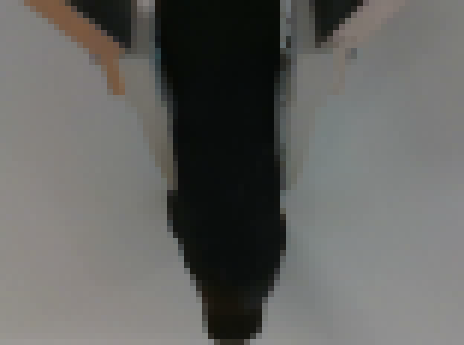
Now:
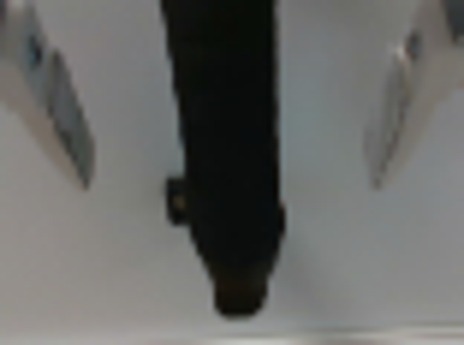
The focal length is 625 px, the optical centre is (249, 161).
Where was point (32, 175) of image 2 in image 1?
out of view
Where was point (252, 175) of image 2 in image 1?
moved
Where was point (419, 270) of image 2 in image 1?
[332, 306]
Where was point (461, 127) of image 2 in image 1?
[367, 154]
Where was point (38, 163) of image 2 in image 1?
out of view
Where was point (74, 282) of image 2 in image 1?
out of view
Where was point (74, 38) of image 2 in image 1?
out of view
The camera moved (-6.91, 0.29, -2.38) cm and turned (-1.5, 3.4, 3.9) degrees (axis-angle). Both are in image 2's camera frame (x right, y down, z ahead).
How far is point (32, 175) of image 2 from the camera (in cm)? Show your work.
Same point in image 1: out of view, so can't triangulate
Depth by eye ≈ 30.7 cm
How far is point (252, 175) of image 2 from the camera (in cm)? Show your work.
Same point in image 1: it moved, so can't triangulate
Depth by eye ≈ 19.5 cm
